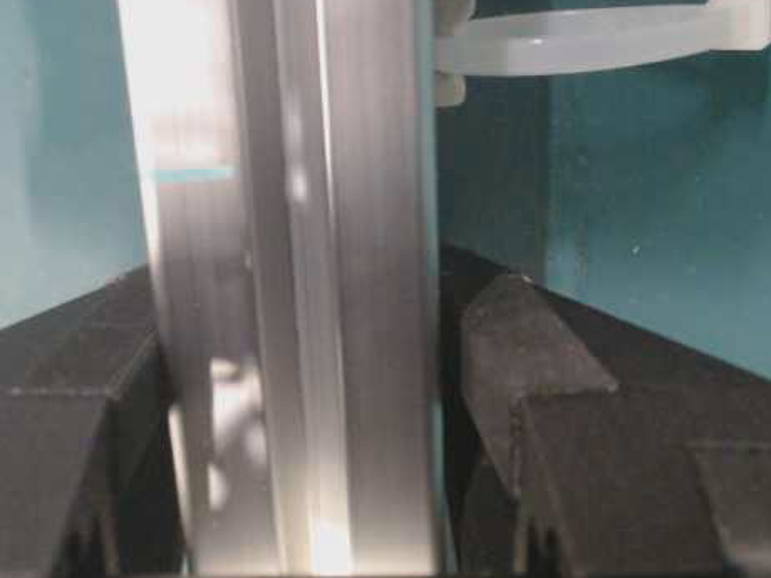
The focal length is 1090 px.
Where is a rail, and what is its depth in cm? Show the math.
Position in the image: (272, 46)
Opposite edges: (142, 188), (433, 181)
Apparent size = √((433 − 142)² + (188 − 181)²) = 291 px
Actual size ≈ 3.2 cm
Distance from the camera = focal length × actual size ÷ apparent size = 1090 × 3.2 ÷ 291 = 12.0 cm
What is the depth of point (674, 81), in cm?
16.5
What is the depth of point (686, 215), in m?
0.17
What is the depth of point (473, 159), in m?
0.17
